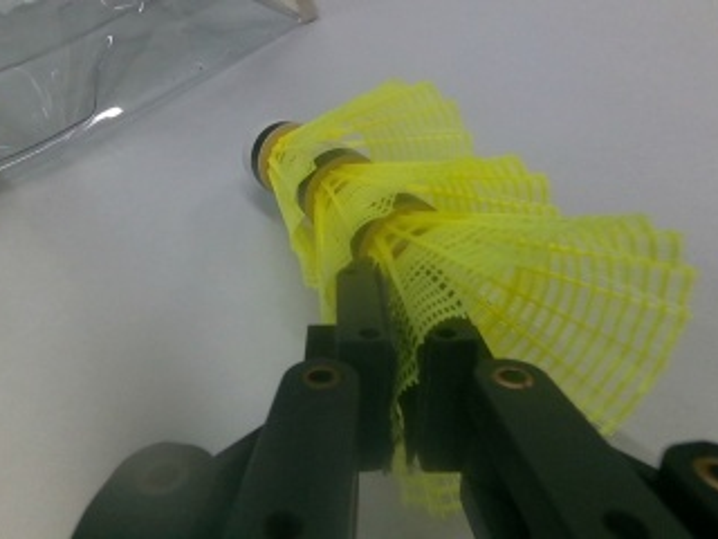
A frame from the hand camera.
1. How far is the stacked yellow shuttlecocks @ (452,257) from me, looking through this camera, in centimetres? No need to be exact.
10 centimetres.
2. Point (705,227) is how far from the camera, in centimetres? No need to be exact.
16 centimetres.
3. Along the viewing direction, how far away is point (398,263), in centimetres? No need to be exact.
10 centimetres.
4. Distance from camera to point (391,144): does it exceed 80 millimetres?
Yes.
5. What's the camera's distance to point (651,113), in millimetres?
193 millimetres.
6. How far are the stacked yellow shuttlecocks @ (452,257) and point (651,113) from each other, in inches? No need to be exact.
6 inches.
